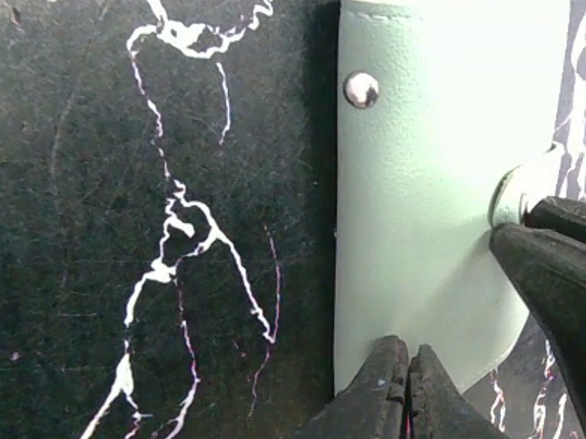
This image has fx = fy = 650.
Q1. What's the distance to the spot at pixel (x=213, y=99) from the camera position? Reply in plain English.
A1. That's 11.4 centimeters.

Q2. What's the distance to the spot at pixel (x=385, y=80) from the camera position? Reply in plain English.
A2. That's 12.5 centimeters.

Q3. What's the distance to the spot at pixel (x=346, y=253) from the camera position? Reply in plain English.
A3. That's 14.1 centimeters.

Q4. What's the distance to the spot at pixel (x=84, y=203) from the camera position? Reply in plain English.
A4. That's 10.4 centimeters.

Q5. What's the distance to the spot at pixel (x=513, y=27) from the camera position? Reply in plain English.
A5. That's 13.7 centimeters.

